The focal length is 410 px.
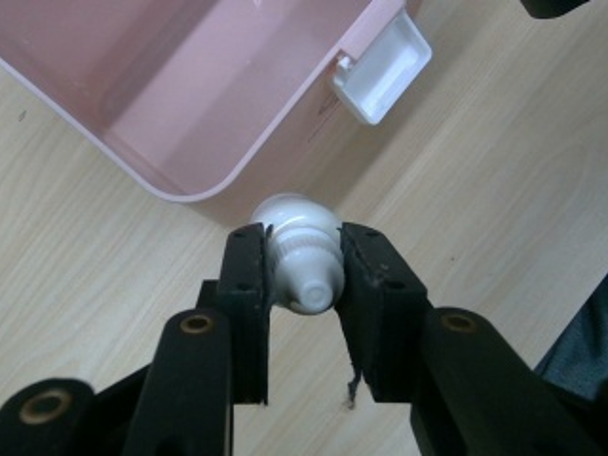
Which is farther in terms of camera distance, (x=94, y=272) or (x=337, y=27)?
(x=337, y=27)

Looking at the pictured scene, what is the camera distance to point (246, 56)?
299mm

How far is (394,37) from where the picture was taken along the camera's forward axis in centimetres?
18.5

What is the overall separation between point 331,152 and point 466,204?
0.325 ft

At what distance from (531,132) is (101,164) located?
30.5cm

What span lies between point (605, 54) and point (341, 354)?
0.28 m

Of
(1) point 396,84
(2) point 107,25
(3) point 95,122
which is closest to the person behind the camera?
(1) point 396,84

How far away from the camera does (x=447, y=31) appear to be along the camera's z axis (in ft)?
1.00

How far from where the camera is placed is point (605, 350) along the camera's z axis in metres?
0.32

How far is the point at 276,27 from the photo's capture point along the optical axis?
0.990ft

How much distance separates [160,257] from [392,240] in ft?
0.53

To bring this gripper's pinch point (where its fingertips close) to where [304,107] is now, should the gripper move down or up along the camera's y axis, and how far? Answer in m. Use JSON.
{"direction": "up", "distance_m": 0.061}

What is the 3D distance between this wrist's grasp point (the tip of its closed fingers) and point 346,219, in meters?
0.18

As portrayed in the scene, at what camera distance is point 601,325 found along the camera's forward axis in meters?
0.33

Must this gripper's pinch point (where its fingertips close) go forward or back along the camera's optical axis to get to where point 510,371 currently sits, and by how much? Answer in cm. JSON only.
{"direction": "back", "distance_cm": 5.8}

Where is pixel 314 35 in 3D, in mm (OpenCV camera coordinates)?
(7, -141, 302)

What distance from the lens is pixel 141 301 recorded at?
28.0 cm

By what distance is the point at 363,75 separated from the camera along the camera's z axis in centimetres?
18.4

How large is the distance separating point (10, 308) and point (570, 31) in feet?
1.46

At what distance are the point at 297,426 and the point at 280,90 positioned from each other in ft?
0.77

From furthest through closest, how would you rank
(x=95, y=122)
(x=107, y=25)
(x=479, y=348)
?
(x=95, y=122) → (x=107, y=25) → (x=479, y=348)

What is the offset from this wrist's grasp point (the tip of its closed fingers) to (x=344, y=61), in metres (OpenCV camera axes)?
(0.016, -0.075, 0.054)

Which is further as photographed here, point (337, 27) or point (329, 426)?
point (337, 27)

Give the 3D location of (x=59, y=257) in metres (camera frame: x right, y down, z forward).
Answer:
(-0.175, 0.021, 0.281)

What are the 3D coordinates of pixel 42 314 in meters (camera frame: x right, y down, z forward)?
(-0.186, 0.061, 0.277)

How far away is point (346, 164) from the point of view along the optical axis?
0.29m
